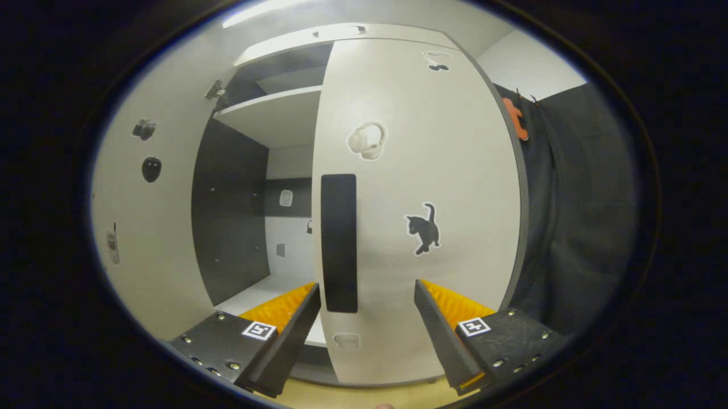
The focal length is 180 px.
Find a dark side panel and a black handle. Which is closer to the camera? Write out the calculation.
Dark side panel: at (227, 215), depth ≈ 30.6 cm
Black handle: at (339, 244), depth ≈ 14.3 cm
Comparison: 14.3 < 30.6
Closer to the camera: black handle
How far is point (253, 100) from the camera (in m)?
0.224
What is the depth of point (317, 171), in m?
0.179
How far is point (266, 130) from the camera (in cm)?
34.9
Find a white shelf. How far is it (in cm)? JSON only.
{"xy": [272, 113], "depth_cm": 27.8}
